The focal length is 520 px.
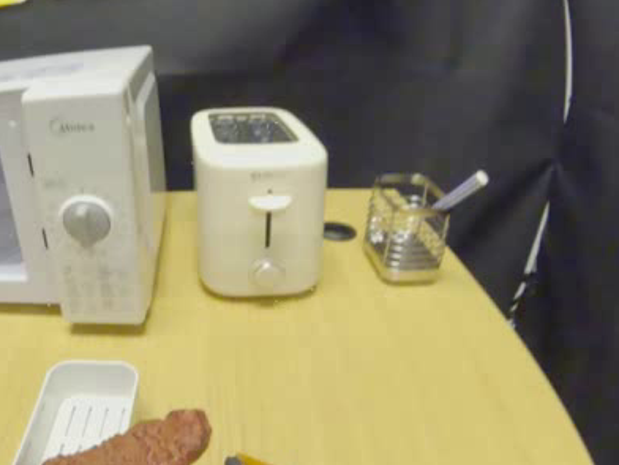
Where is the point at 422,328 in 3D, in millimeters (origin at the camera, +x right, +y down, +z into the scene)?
(120, 101, 495)

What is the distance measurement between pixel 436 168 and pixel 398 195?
351 mm

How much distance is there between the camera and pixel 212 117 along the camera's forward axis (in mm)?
597

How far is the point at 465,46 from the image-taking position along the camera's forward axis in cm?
84.2

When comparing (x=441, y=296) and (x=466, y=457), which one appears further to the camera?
(x=441, y=296)

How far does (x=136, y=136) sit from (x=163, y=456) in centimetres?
27.5

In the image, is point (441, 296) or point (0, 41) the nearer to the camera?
point (441, 296)

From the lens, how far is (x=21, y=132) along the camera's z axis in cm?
34.9

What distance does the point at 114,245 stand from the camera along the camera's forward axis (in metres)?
0.389

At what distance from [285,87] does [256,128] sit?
12.41 inches

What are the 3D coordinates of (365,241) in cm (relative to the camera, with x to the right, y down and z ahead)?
(7.2, 1.1, 63.4)

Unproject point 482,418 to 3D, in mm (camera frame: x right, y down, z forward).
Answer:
(162, 161, 385)

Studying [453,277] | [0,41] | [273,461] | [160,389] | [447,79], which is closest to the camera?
[273,461]

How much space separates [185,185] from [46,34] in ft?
1.263

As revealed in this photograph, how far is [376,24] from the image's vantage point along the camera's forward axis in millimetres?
805

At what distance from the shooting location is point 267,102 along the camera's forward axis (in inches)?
32.84

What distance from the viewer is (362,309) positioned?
20.40 inches

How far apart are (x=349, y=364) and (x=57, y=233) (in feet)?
0.924

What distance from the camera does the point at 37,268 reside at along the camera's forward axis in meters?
0.414

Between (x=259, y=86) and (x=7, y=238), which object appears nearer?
(x=7, y=238)

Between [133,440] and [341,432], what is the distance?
0.550ft

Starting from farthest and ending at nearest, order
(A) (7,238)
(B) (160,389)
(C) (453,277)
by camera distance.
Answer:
(C) (453,277)
(A) (7,238)
(B) (160,389)

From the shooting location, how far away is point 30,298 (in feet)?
1.414
